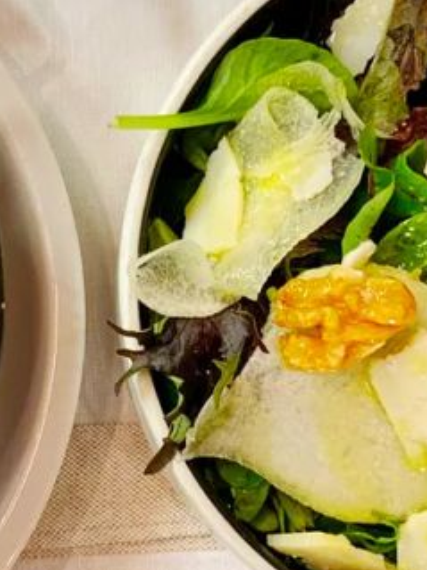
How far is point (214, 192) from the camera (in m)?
0.499
